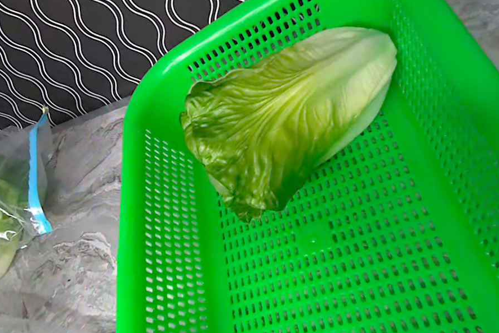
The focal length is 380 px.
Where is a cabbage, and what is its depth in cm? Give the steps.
Pixel: (267, 121)
Edge pixels: (200, 161), (389, 84)
Apparent span = √((389 - 200)² + (161 - 84)²) = 204 px
Physical span ≈ 15.3 cm
Depth = focal length × physical span / apparent span = 380 × 15.3 / 204 = 28.5 cm
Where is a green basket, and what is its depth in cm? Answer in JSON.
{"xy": [442, 275], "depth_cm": 25.0}
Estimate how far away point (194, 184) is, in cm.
38.9
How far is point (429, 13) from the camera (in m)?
0.237
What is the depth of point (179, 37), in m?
0.502
